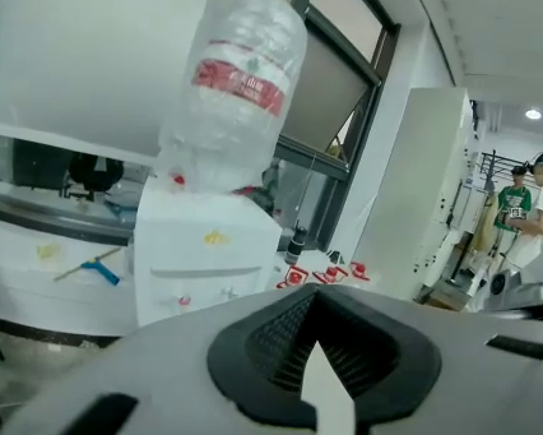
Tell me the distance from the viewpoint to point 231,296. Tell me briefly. Close to 46.5 centimeters.
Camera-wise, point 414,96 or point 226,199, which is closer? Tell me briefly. It looks like point 226,199 is nearer.
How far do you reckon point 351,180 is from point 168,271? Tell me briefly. Straight line: 138.3 centimeters.
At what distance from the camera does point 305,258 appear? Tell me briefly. It's 140.8 centimeters away.
